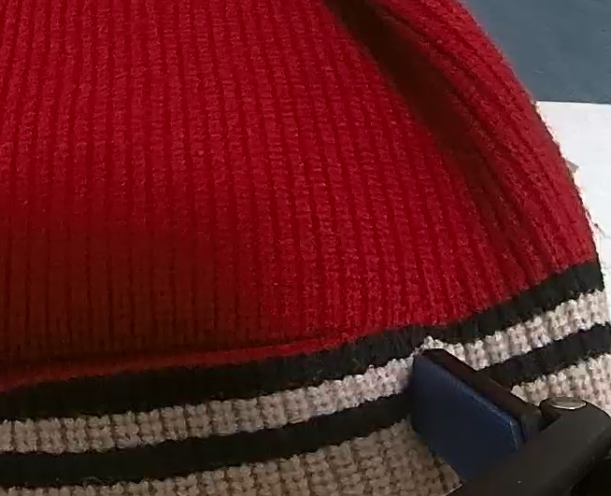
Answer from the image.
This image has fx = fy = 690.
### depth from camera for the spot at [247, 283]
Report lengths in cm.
It's about 15.2cm away.

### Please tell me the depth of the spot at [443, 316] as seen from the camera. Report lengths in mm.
The depth is 155mm.

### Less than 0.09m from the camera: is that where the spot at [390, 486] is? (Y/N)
N.

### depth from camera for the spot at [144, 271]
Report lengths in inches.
Around 5.9in.

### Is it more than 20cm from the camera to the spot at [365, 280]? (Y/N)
N.

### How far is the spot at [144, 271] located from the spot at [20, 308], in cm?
Best guess: 2.8cm.

